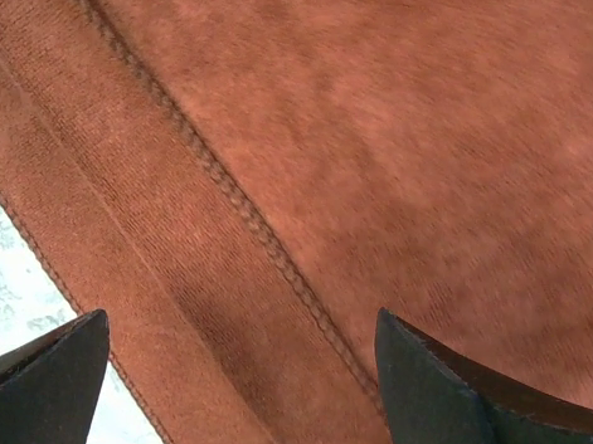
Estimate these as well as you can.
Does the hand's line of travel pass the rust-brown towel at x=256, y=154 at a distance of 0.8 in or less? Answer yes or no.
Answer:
No.
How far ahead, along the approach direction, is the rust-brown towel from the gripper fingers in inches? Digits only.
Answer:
1.5
